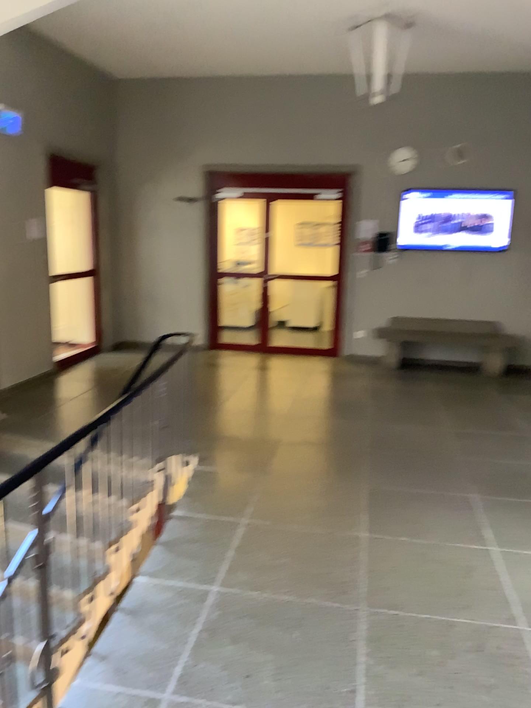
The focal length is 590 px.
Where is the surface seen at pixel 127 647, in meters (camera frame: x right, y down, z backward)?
(-0.54, 1.18, -2.32)

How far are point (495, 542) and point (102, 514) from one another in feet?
8.11

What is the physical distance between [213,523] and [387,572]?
100 cm

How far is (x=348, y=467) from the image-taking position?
414 centimetres

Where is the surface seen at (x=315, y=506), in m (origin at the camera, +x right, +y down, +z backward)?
(0.31, 0.96, -3.55)

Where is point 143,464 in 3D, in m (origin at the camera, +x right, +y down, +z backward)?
(-0.89, 0.87, -4.33)

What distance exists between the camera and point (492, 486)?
3.86 m

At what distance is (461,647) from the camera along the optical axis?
2.37 metres

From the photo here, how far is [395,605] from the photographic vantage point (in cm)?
262

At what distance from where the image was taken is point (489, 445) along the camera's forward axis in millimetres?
4594

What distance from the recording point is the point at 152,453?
444 centimetres

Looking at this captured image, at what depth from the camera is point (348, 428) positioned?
4914mm

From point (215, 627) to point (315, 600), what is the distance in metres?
0.47

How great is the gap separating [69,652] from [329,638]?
1.02m

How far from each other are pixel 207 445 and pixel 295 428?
803 mm

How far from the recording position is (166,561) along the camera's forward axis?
2904 millimetres

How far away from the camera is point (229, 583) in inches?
108
